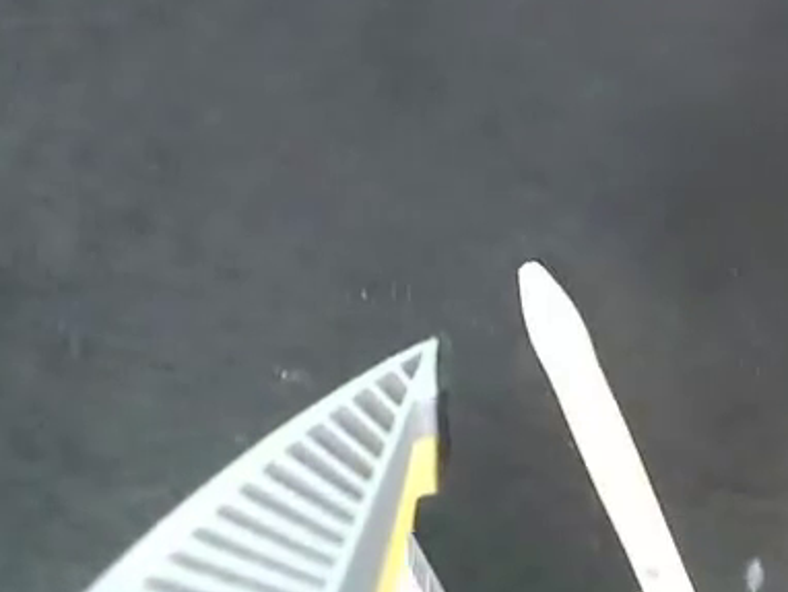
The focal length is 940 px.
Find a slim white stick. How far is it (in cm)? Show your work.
Position in the image: (586, 440)
Edges: (590, 477), (639, 457)
Apparent size = sqrt((639 - 590)^2 + (477 - 457)^2) = 53 px
Real size ≈ 1.3 cm
Depth = focal length * real size / apparent size = 940 * 1.3 / 53 = 23.1 cm
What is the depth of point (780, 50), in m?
0.199
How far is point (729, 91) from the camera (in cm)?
20.0
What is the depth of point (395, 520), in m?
0.099
